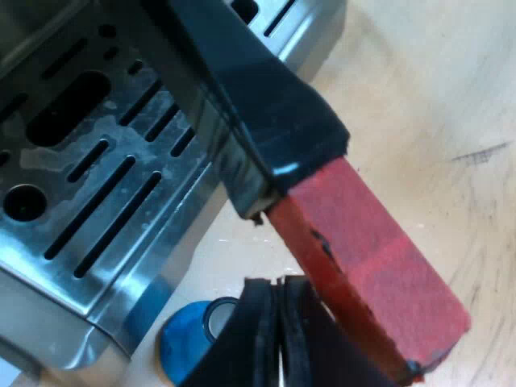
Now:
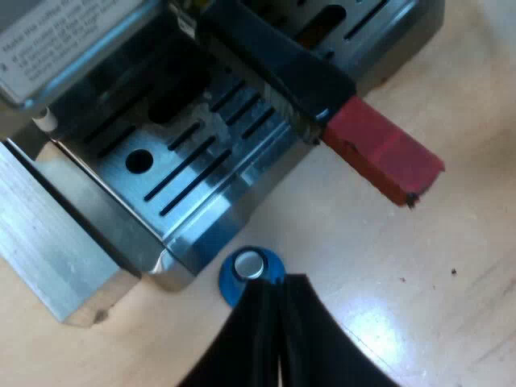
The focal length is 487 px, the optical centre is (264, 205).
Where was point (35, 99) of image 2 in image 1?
out of view
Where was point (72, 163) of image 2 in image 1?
out of view
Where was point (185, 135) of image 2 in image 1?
[89, 160]
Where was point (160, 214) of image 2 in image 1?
[76, 274]
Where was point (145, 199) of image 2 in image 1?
[47, 256]
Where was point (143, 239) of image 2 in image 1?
[52, 317]
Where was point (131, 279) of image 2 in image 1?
[29, 385]
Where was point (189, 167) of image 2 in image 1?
[104, 202]
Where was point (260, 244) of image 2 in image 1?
[203, 296]
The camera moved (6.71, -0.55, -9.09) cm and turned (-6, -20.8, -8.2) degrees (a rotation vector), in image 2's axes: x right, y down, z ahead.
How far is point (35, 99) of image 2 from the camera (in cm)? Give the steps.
Same point in image 1: out of view, so can't triangulate
Depth by eye ≈ 15.6 cm
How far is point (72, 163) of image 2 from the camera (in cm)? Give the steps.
Same point in image 1: out of view, so can't triangulate
Depth by eye ≈ 34.3 cm
